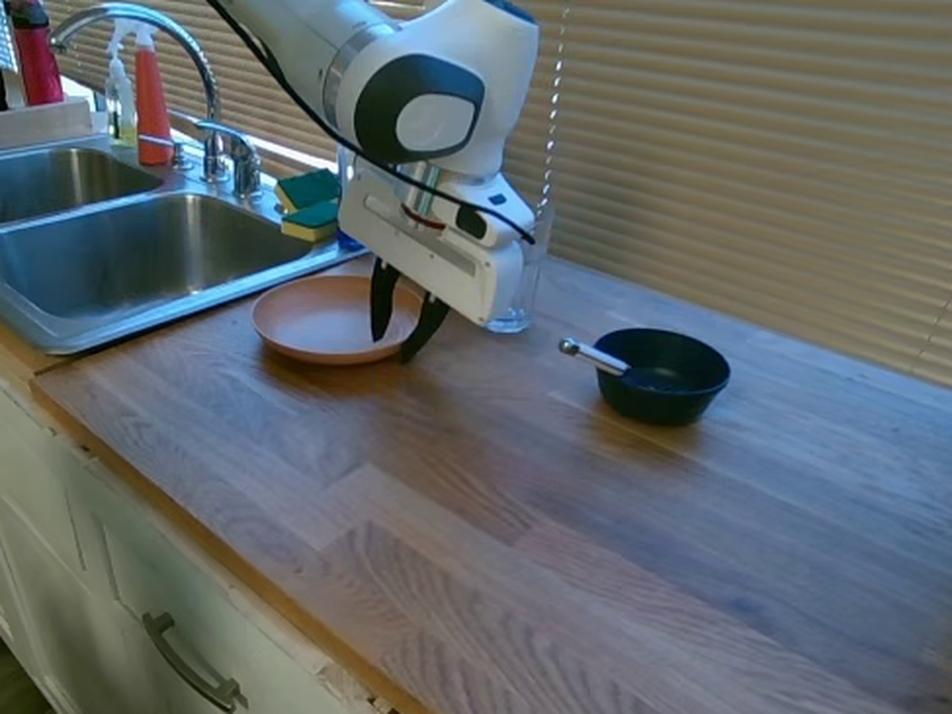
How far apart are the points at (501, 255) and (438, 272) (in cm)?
7.1
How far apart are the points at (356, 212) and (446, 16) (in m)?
0.225
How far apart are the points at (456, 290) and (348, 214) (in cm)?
14.3
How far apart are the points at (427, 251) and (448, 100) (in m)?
0.171
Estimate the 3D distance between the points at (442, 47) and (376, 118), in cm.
7.2
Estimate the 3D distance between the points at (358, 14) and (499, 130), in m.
0.141
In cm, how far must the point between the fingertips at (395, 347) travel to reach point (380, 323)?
3.0
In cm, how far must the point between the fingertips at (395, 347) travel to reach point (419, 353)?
3.5
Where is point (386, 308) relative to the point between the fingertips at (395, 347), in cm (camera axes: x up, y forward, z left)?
3.9, -1.8, 1.1
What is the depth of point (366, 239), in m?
0.754
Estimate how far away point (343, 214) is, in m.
0.765
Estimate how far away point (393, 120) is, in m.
0.547
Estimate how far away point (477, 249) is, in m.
0.654
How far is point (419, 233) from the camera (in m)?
0.709
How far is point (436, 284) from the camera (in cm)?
71.0
